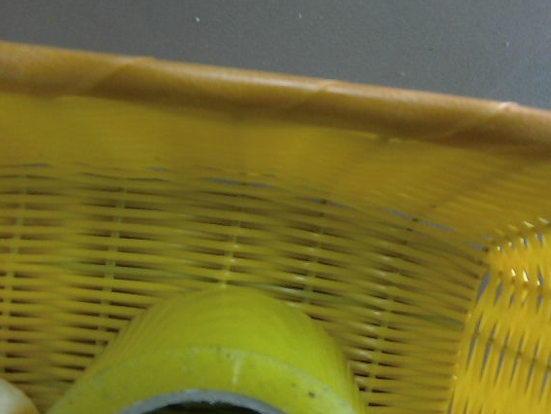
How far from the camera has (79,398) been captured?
4.74 inches

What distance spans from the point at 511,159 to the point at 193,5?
0.406 feet

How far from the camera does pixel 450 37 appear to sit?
17.0 centimetres

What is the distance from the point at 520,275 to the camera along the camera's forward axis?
15.7 cm

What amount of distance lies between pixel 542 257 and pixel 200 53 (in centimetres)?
14.2

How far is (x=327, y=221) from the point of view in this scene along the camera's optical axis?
166 mm

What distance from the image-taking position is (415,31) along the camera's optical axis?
0.556ft

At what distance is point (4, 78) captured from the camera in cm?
10.5

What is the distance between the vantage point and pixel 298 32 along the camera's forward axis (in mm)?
170

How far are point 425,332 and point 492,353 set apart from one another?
0.078ft

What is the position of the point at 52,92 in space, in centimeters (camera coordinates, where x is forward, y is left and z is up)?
(10.6, 5.2, 2.7)

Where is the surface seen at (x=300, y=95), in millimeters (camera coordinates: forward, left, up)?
(104, -6, 26)

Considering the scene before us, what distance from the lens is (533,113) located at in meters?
0.107

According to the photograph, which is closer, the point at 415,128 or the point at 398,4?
the point at 415,128

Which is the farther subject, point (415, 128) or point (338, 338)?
point (338, 338)

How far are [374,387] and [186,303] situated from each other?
0.079 metres

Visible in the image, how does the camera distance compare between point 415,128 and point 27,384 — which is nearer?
point 415,128

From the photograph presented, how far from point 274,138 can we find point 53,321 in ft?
0.371

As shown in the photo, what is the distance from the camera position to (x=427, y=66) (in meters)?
0.171

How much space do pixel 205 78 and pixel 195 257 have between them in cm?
8.1

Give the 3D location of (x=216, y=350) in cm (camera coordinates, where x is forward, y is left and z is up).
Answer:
(12.0, 1.6, -3.8)
